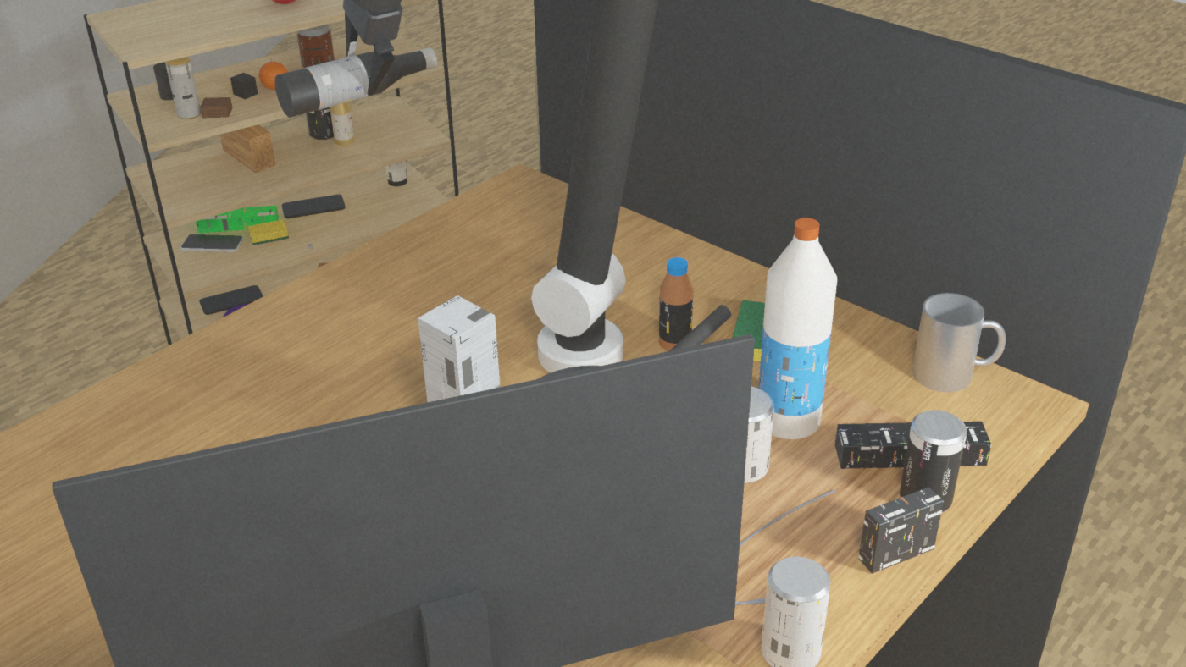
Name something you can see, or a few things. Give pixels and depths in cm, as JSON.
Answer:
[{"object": "box", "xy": [900, 530], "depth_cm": 149.2}]

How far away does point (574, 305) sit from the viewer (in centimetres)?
175.8

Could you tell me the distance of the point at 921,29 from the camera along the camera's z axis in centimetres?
520.1

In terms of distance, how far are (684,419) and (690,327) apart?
0.789 metres

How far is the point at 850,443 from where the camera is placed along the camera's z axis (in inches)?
64.96

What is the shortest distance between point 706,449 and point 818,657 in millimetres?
400

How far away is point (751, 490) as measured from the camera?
1.636m

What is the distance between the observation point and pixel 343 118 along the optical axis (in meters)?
3.090

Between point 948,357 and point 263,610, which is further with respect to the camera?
point 948,357

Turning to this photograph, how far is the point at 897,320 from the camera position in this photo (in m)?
2.024

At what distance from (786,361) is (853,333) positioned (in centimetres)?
30.7

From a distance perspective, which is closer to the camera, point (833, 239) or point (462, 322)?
point (462, 322)

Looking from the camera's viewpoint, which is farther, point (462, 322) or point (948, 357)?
point (948, 357)

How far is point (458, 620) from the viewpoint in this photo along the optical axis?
43.46 inches

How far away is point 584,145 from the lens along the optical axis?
1625 mm

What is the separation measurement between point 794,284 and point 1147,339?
222.8cm

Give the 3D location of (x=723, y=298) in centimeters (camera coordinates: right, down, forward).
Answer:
(20.5, -5.5, 199.9)

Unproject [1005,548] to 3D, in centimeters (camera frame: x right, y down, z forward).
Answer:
(67.8, 35.5, 208.9)
